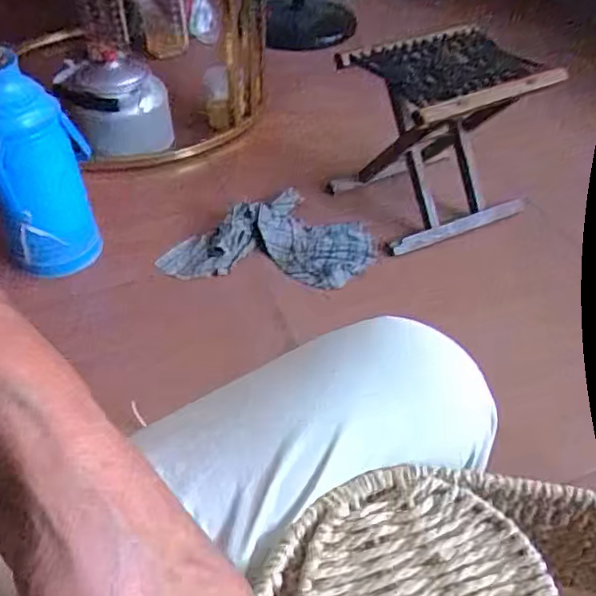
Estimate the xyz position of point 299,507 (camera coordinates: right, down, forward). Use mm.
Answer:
(1, 101, 293)

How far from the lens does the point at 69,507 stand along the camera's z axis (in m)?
0.192

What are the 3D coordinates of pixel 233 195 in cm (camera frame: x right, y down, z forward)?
(-13.8, -22.1, 130.1)

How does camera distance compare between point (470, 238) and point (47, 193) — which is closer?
point (47, 193)

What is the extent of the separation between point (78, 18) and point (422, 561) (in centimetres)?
199.7

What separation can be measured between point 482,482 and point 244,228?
891 millimetres

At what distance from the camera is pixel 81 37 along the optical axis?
179.1cm

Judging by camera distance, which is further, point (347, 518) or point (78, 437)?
point (347, 518)

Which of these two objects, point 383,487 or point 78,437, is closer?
point 78,437

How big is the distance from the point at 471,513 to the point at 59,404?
19.9 cm

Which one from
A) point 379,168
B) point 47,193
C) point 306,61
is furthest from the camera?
point 306,61

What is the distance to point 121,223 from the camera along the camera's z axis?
48.77 inches

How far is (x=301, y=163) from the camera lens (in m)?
1.366

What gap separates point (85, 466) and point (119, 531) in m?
0.024

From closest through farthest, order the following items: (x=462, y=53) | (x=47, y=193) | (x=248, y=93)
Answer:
(x=47, y=193) → (x=462, y=53) → (x=248, y=93)

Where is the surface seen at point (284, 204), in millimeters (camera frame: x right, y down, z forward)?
(-27, -188, 1225)

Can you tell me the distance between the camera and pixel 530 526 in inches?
12.40

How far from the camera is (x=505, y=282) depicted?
1002 millimetres

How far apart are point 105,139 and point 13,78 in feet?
1.468

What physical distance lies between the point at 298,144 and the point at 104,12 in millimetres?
826

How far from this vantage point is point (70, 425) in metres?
0.203

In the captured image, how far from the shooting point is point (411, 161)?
50.24 inches

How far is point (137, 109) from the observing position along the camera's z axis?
4.170 feet
